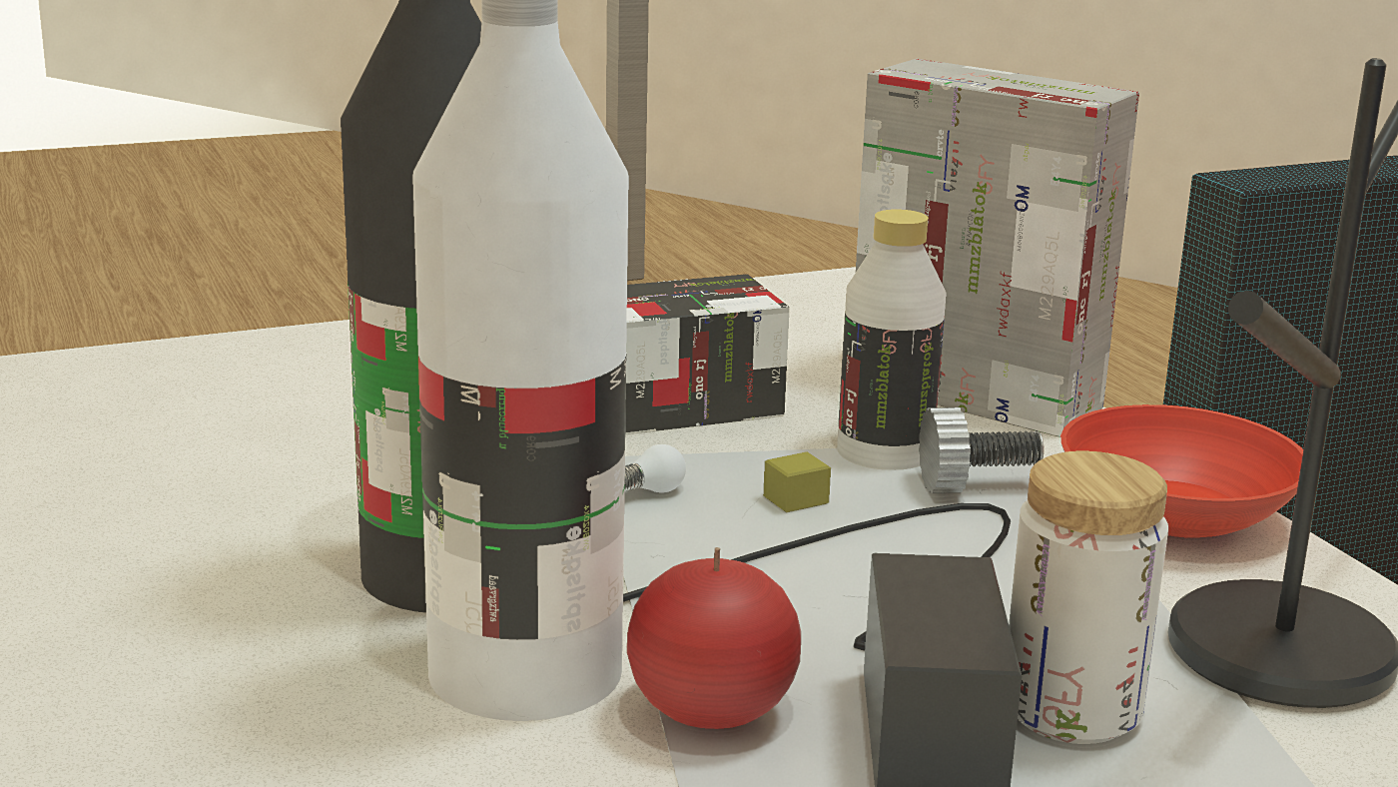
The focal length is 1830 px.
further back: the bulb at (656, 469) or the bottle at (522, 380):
The bulb
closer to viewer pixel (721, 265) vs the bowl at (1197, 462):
The bowl at (1197, 462)
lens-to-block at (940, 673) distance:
72 centimeters
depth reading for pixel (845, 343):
105 centimeters
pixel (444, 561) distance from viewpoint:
78 centimeters
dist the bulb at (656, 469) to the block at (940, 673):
31 centimeters
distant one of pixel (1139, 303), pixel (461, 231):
Pixel (1139, 303)
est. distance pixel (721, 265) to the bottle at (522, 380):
349 centimeters
